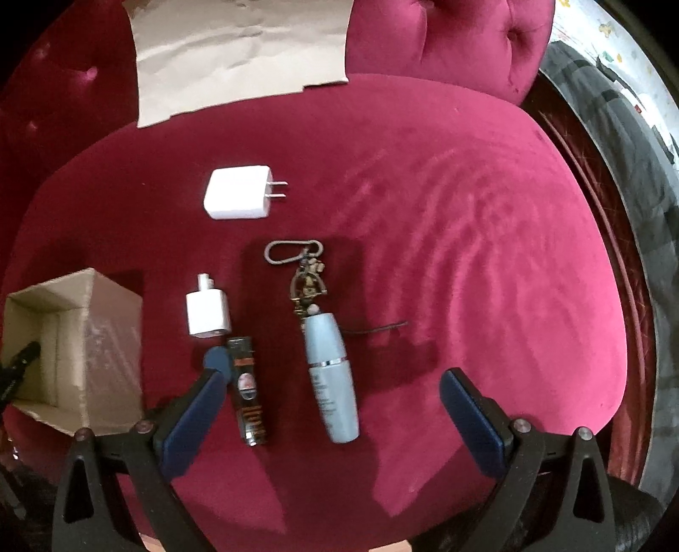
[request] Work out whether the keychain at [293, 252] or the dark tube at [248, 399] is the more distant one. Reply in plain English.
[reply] Of the keychain at [293, 252] and the dark tube at [248, 399], the more remote from the camera is the keychain.
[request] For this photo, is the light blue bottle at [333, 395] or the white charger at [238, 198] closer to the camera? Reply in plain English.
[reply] Comparing how far the light blue bottle at [333, 395] and the white charger at [238, 198] are from the camera, the nearer is the light blue bottle.
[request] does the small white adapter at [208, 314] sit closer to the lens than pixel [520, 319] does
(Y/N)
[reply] Y
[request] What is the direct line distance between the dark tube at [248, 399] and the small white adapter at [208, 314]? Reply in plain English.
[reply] The real-world distance between the dark tube at [248, 399] and the small white adapter at [208, 314] is approximately 6.5 centimetres.
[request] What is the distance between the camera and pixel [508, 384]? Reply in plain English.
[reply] Measured from the camera, pixel [508, 384] is 18.6 centimetres away.
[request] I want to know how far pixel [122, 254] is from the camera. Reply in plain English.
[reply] The depth of pixel [122, 254] is 19.3 centimetres.
